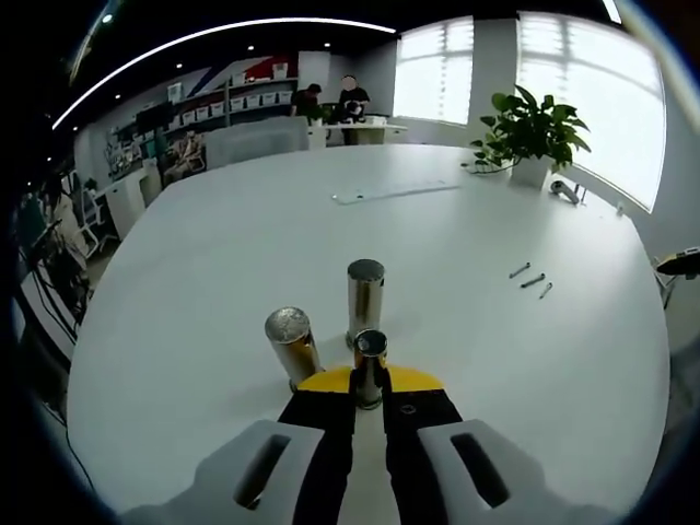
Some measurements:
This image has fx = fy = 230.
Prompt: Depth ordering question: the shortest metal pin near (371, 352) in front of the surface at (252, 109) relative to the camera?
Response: yes

